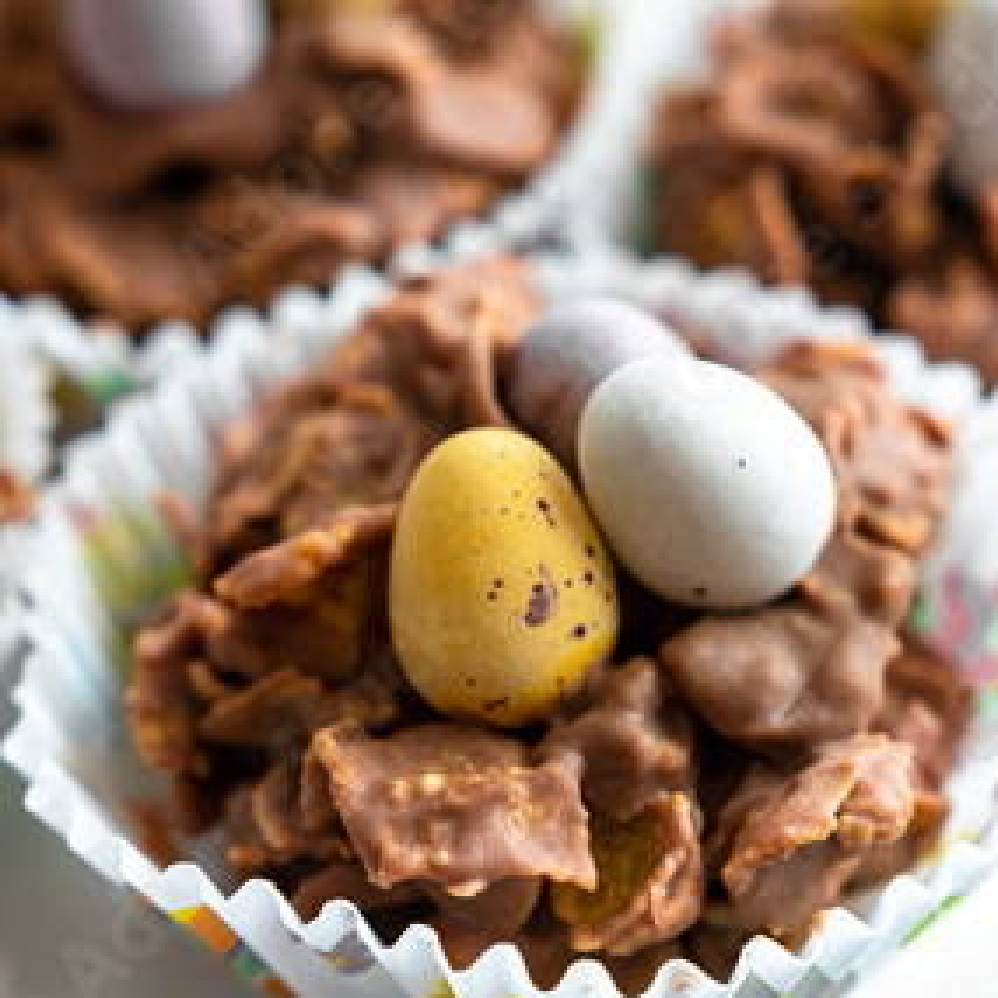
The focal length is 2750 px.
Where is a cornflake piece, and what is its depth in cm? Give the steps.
Pixel: (800, 653)
Edges: (702, 716), (915, 579)
Size in pixels = √((915 − 702)² + (716 − 579)²) = 253 px
True size ≈ 1.9 cm
Depth = focal length × true size ÷ size in pixels = 2750 × 1.9 ÷ 253 = 20.7 cm
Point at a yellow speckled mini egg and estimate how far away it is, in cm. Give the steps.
Pixel: (499, 583)
Edges: (484, 432), (513, 726)
Size in pixels = √((513 − 484)² + (726 − 432)²) = 295 px
True size ≈ 2.2 cm
Depth = focal length × true size ÷ size in pixels = 2750 × 2.2 ÷ 295 = 20.5 cm
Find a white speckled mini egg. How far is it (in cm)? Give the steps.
Pixel: (705, 481)
Edges: (604, 383), (803, 576)
Size in pixels = √((803 − 604)² + (576 − 383)²) = 277 px
True size ≈ 2.1 cm
Depth = focal length × true size ÷ size in pixels = 2750 × 2.1 ÷ 277 = 20.8 cm
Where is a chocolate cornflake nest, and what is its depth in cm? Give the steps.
Pixel: (628, 758)
Edges: (152, 618), (957, 744)
Size in pixels = √((957 − 152)² + (744 − 618)²) = 815 px
True size ≈ 6.2 cm
Depth = focal length × true size ÷ size in pixels = 2750 × 6.2 ÷ 815 = 20.9 cm
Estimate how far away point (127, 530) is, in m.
0.24
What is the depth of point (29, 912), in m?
0.23
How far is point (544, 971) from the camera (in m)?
0.21
